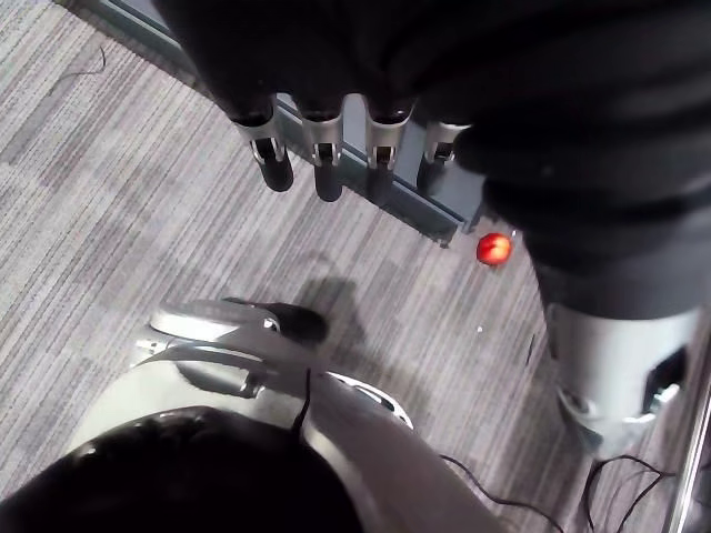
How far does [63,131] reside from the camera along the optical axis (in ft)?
1.684

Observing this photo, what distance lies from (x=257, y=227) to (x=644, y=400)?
0.550 metres

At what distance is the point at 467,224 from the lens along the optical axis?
0.489 m

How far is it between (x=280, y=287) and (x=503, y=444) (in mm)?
496

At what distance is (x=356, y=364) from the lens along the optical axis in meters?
0.580

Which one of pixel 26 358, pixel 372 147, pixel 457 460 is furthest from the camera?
pixel 457 460

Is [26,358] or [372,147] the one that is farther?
[26,358]

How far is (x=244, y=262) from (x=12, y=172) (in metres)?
0.357

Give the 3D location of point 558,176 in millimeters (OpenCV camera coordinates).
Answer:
(34, -18, 60)

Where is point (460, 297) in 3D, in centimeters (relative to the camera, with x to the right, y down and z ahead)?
(17.5, 3.8, 62.0)

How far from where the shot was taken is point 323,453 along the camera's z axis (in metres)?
0.122

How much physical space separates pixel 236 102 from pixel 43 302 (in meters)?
0.602

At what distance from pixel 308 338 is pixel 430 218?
0.287 metres

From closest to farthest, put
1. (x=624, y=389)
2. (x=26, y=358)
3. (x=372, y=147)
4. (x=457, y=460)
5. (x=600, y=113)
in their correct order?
(x=600, y=113) < (x=624, y=389) < (x=372, y=147) < (x=26, y=358) < (x=457, y=460)

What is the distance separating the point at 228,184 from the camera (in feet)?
1.831

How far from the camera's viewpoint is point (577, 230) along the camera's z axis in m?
0.065

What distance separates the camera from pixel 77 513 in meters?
0.093

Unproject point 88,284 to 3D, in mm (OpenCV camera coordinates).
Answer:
(-419, 13, 511)

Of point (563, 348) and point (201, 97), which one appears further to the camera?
point (201, 97)

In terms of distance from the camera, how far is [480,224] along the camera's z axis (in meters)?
0.633

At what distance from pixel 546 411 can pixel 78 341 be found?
0.800 meters

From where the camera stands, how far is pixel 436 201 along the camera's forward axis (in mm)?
477

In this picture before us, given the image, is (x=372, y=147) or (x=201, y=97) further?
(x=201, y=97)
